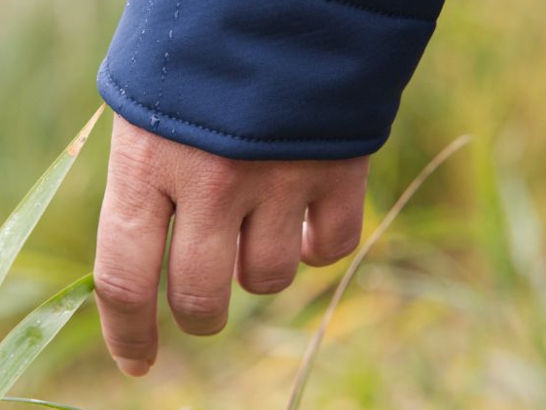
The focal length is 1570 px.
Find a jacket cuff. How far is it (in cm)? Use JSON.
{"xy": [252, 57], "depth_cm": 52.3}
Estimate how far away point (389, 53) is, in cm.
53.3
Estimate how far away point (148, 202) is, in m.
0.54
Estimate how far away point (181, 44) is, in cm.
52.7
